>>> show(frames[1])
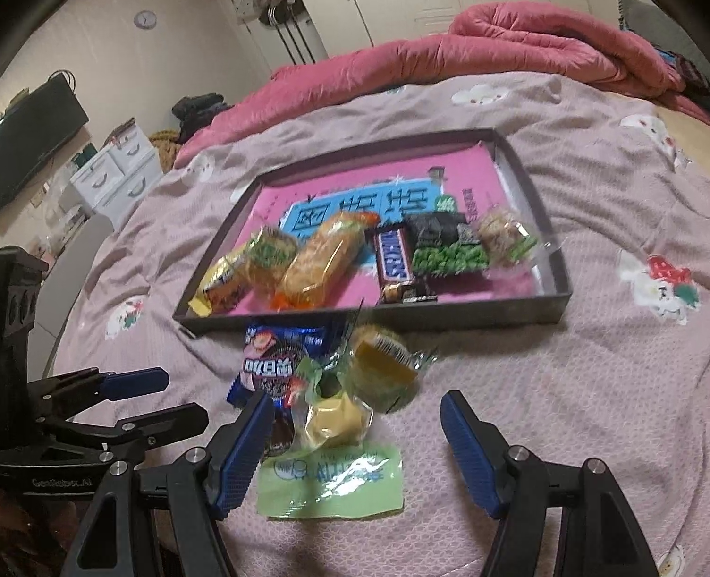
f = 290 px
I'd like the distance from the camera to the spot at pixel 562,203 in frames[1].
19.3 cm

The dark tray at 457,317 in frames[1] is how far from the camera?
15.3 cm

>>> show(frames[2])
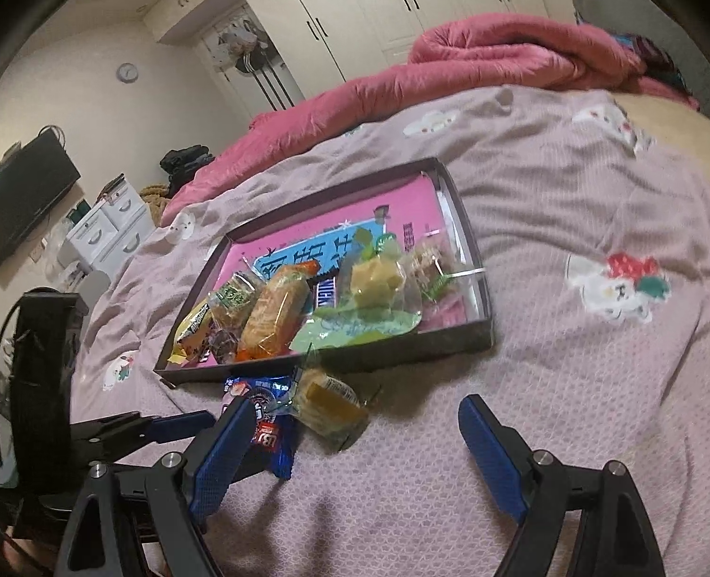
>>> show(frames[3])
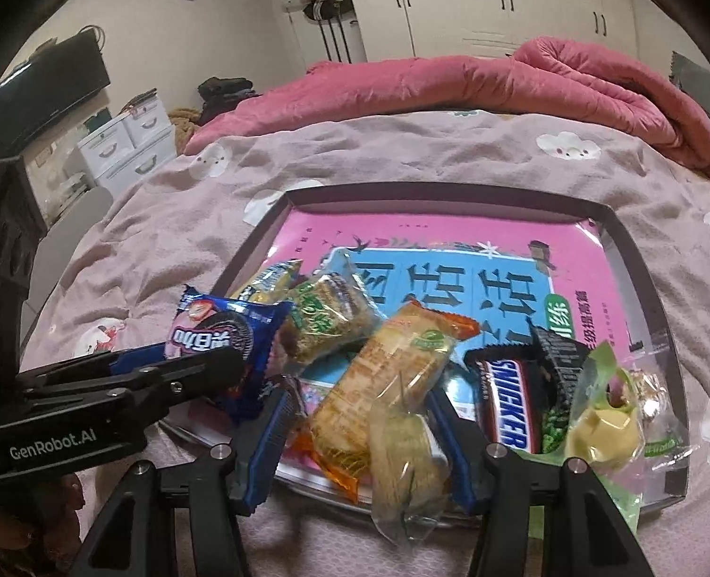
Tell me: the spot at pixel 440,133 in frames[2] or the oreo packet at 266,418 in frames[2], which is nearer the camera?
the oreo packet at 266,418 in frames[2]

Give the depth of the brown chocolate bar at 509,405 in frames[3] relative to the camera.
10.9 cm

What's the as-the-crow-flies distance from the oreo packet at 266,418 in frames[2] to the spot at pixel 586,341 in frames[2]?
19.7 cm

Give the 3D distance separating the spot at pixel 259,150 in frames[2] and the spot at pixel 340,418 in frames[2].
72.6 cm

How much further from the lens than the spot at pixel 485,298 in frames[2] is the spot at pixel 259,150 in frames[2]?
53.1 cm

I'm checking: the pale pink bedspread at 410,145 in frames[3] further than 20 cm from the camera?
yes

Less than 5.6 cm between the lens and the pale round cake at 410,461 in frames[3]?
no

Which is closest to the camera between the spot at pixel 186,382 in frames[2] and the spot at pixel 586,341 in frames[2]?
the spot at pixel 586,341 in frames[2]

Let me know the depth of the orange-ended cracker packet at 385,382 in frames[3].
12.2 cm

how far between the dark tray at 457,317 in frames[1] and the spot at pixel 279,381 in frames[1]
11.1 cm

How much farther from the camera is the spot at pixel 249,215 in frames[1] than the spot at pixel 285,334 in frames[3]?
18.2 cm

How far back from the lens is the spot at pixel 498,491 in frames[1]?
5.6 cm

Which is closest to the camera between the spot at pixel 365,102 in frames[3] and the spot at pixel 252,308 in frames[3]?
the spot at pixel 252,308 in frames[3]

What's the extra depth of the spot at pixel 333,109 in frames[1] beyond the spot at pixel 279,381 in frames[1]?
28.7 cm

